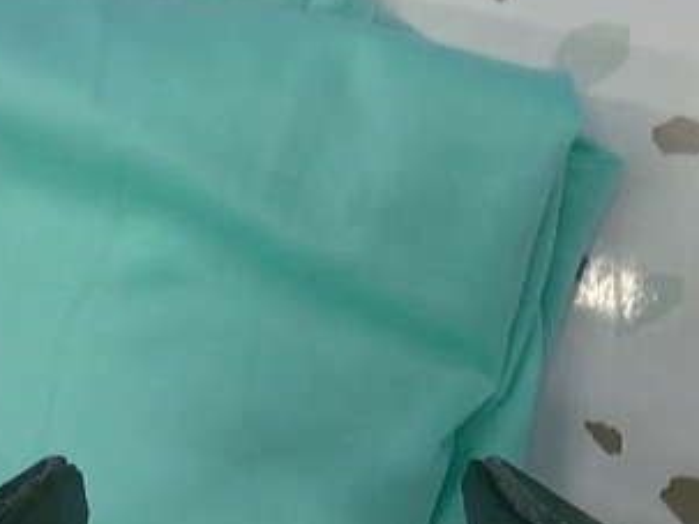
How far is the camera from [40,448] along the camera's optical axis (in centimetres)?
21.5

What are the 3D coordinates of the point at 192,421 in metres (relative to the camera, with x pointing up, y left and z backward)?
(-0.036, 0.036, -0.203)

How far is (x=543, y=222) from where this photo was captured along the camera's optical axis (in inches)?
7.18

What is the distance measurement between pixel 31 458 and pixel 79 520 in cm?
8.2

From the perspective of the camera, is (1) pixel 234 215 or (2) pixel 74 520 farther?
(1) pixel 234 215

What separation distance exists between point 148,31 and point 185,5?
1.0 centimetres

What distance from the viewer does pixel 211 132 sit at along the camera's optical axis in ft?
0.632

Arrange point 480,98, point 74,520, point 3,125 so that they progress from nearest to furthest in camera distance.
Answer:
point 74,520 < point 480,98 < point 3,125

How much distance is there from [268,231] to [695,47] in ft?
0.303

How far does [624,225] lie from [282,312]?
7.3cm

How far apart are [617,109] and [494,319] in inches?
2.00

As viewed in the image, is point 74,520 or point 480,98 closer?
point 74,520

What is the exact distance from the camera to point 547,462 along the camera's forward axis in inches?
7.69

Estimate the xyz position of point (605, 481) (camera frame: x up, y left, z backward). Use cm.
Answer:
(-4.6, -5.4, -19.1)

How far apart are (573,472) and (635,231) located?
0.052m

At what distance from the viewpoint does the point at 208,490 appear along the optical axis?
0.653 ft

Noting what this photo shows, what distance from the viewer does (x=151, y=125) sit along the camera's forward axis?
19.5 cm

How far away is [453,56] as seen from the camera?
0.186 m

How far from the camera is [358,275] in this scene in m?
0.187

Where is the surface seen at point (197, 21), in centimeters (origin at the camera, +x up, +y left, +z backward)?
(5.1, 3.3, -19.9)

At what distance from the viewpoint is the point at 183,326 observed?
0.675 feet

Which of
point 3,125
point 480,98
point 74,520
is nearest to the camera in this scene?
point 74,520

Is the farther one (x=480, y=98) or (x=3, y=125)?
(x=3, y=125)
